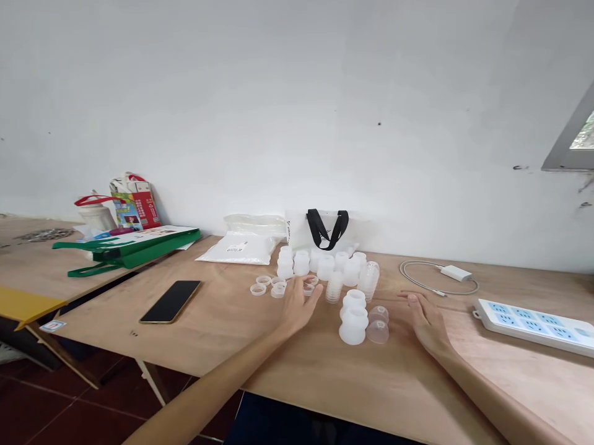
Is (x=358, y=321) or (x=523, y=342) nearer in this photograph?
(x=358, y=321)

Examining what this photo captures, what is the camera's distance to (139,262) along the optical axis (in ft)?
2.27

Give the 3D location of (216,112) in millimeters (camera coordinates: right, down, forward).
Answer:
(-301, -545, 743)

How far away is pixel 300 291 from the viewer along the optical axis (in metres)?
0.42

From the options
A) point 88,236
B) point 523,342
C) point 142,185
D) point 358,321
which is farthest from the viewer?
point 142,185

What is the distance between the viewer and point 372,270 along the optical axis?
0.49 metres

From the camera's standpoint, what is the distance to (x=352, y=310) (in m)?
0.38

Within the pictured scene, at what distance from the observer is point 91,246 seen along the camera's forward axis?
639 mm

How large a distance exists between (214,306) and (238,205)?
538 millimetres

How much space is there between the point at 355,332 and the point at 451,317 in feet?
0.89

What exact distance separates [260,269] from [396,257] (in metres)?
0.52

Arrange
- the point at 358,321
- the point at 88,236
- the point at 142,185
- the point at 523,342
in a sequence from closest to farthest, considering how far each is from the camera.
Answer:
the point at 358,321 < the point at 523,342 < the point at 88,236 < the point at 142,185

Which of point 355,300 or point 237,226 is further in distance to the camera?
point 237,226

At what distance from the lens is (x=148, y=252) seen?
2.358 feet

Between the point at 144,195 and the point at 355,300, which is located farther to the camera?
the point at 144,195

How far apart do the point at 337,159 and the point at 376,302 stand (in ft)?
1.91

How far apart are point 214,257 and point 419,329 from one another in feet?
2.12

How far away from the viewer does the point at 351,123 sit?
0.62 m

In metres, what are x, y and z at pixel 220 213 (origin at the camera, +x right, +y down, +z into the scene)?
(-0.356, -0.053, 0.910)

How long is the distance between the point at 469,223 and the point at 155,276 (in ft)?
3.48

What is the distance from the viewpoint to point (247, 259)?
2.229 feet

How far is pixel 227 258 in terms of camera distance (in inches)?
27.76

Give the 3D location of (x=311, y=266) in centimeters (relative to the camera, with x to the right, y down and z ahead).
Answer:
(4.8, 19.1, 64.6)
